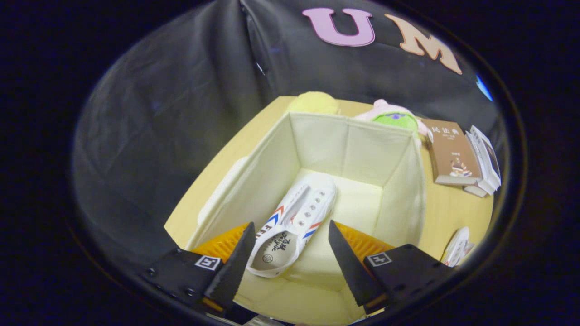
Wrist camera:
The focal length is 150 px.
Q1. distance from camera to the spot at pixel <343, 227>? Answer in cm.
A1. 13

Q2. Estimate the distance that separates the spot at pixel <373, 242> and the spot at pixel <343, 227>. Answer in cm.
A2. 4

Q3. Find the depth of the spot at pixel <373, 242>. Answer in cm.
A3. 9

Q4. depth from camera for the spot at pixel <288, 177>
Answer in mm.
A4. 288

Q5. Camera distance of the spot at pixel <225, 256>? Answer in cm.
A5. 8

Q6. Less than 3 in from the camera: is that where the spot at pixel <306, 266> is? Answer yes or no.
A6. No

